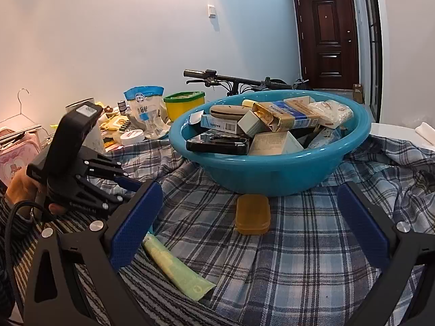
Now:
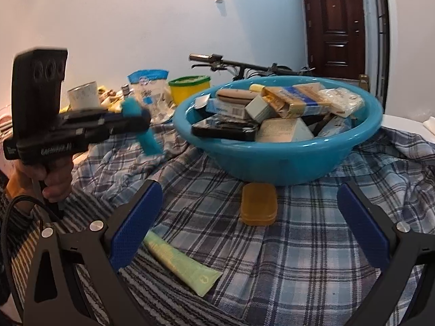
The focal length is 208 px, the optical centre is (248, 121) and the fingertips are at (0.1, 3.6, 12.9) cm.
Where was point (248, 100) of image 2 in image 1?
[240, 116]
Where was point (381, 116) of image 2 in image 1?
[370, 125]
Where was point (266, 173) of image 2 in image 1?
[259, 185]
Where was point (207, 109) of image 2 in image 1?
[201, 124]
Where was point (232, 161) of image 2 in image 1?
[226, 174]
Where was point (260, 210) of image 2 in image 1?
[254, 220]
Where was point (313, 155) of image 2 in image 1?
[304, 166]
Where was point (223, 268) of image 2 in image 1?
[220, 275]
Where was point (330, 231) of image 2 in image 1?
[322, 238]
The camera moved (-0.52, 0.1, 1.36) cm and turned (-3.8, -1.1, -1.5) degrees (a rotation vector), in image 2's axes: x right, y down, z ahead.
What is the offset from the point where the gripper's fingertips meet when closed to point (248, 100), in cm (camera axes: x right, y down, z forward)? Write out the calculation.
Same point in image 1: (240, 116)
Lens distortion: small
Corrected for the turn = (240, 116) rotated by (3.8, 1.1, 1.5) degrees = (244, 102)
Parallax in x = 244 - 248 = -4 px, too small to triangulate
Depth by eye: about 29.5 cm
Right of the camera = (x - centre x) * depth / focal length = (248 - 248) * 29.5 / 208 = 0.0 cm
Down from the camera = (y - centre y) * depth / focal length = (100 - 121) * 29.5 / 208 = -3.0 cm
From the fingertips = (right, down, depth) - fingertips = (0.0, -3.0, 29.5) - (0.1, 3.6, 12.9) = (-0.1, -6.6, 16.6) cm
Would the fingertips close on that exact spot? no
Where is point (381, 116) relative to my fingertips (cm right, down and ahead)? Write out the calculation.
Same point in image 1: (370, 125)
Lens distortion: too large to triangulate
Depth by eye: about 24.2 cm
Right of the camera: about 18.2 cm
Down from the camera: about -0.7 cm
From the fingertips = (right, down, depth) - fingertips = (18.2, -0.7, 24.2) - (0.1, 3.6, 12.9) = (18.1, -4.3, 11.3) cm
Would the fingertips close on that exact spot? no
